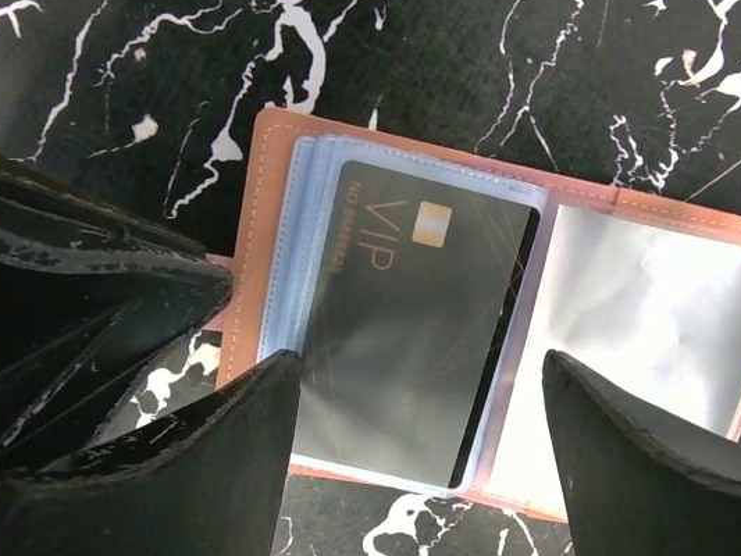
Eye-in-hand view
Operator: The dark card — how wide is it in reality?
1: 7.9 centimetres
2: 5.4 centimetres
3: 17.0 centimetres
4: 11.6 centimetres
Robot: 2
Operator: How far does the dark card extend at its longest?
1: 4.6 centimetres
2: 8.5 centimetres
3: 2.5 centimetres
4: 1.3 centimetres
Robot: 2
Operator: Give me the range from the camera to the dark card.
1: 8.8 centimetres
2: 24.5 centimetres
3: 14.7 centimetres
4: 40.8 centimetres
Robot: 3
